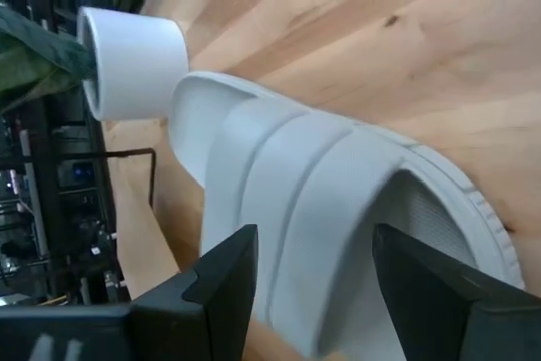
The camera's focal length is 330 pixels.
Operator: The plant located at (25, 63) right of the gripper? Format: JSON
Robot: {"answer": false}
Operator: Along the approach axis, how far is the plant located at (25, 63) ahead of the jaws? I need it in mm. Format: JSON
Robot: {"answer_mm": 157}
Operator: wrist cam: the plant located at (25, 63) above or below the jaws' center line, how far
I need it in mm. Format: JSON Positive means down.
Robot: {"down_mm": -53}
